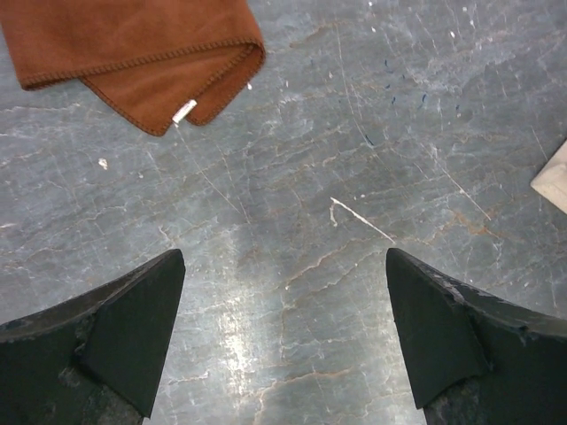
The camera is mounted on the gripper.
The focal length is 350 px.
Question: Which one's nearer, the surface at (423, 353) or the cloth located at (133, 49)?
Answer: The surface at (423, 353).

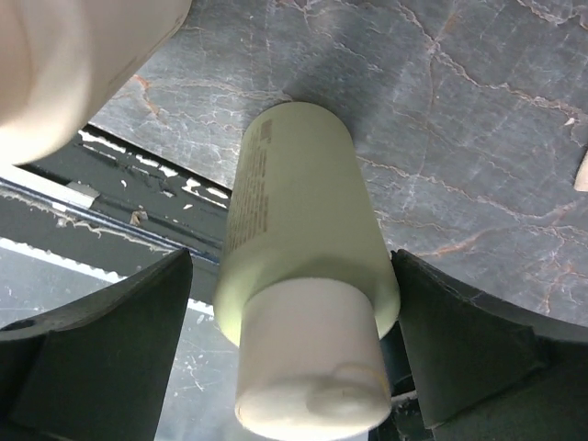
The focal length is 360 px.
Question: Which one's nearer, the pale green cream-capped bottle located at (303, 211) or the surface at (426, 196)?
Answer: The pale green cream-capped bottle located at (303, 211).

